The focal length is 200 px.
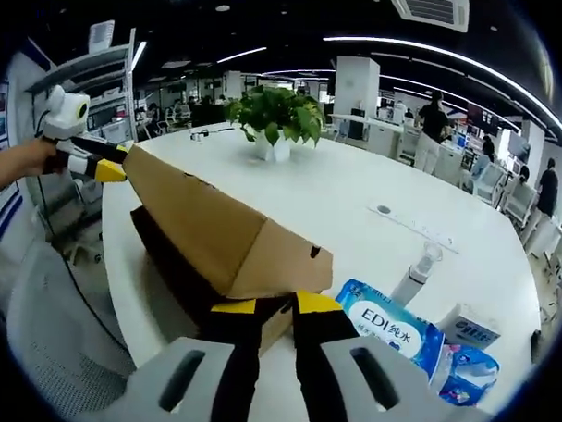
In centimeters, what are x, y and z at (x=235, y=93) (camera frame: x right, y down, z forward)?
(-151.3, -391.0, 554.7)

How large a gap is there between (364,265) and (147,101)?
6.826 m

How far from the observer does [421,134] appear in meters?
1.938

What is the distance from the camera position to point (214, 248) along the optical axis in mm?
85

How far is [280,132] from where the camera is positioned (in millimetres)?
663

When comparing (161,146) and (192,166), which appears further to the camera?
(161,146)

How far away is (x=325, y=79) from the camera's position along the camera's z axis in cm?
507.2

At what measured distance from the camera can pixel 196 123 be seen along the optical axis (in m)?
2.875

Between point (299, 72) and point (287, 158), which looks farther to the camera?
point (299, 72)

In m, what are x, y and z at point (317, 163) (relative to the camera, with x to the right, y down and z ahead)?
(0.144, -0.186, 0.739)

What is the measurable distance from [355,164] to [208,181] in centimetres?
58.0

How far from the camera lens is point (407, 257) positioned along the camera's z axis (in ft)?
1.062

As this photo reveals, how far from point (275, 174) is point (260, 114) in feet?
0.692

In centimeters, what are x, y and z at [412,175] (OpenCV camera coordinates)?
(59.0, -15.5, 71.7)

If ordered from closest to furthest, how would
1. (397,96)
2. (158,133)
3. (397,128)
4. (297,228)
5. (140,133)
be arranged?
(297,228)
(397,128)
(140,133)
(158,133)
(397,96)

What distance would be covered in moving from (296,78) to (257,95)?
6.328 metres

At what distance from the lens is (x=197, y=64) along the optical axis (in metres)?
4.400

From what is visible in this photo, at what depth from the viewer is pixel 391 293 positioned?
25.6cm

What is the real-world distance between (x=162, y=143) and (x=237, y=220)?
1.331 m

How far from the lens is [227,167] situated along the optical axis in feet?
2.214

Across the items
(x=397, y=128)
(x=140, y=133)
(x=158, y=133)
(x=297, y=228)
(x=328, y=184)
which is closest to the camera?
(x=297, y=228)

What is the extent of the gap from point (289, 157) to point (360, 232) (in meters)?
0.487

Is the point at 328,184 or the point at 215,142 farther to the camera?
the point at 215,142
